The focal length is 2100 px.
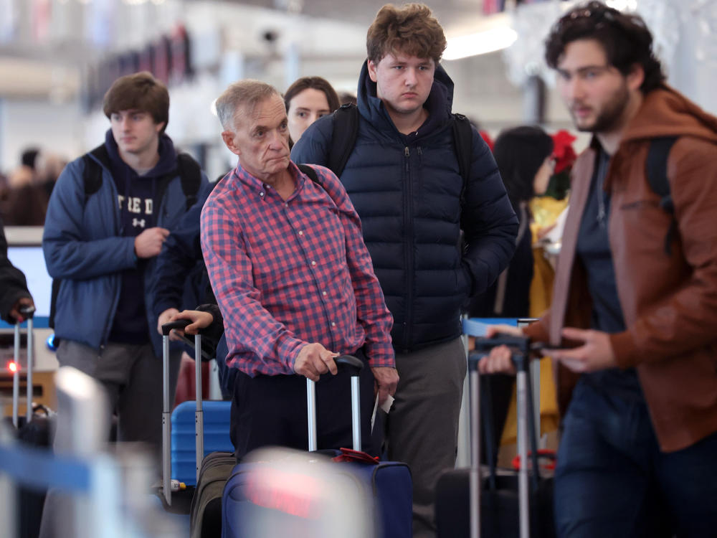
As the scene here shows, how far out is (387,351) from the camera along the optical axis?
6184 millimetres

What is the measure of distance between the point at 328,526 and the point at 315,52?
4359 centimetres

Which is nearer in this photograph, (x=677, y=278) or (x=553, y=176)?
(x=677, y=278)

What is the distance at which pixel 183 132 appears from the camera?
3209cm

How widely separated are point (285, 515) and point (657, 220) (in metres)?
1.35

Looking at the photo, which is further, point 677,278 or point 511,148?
point 511,148

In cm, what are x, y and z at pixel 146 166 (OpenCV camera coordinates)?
(-83, -40, 823)

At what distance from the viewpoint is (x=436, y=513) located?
191 inches

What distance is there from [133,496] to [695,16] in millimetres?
11247

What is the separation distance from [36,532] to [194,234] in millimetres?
1401

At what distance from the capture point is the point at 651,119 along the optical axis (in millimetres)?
4113

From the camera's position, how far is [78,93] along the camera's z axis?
78.7m

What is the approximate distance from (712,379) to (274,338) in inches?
66.6

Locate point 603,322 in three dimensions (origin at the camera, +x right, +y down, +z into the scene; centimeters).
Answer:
(51, 11, 434)

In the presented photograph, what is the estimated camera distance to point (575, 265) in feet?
14.5

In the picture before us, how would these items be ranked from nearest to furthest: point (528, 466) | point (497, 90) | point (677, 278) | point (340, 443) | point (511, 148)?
point (677, 278) < point (528, 466) < point (340, 443) < point (511, 148) < point (497, 90)

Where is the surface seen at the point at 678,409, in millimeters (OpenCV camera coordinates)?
(611, 269, 4016)

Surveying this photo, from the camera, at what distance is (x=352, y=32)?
47344 millimetres

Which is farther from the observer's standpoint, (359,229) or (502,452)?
(502,452)

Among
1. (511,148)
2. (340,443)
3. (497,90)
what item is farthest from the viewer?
(497,90)

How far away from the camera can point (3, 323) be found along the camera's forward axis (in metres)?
9.25

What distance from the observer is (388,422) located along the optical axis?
670 cm

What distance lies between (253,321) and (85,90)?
6147 centimetres
